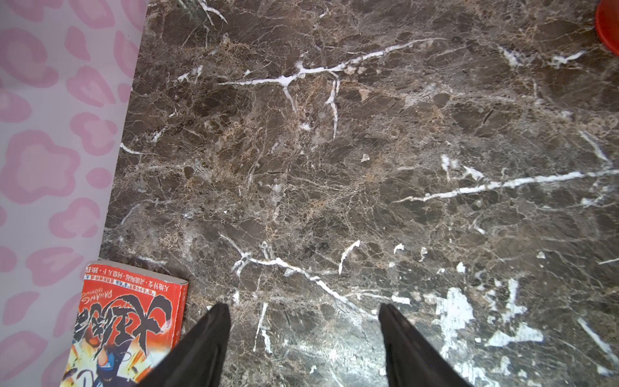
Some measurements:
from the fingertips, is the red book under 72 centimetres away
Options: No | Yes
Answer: Yes
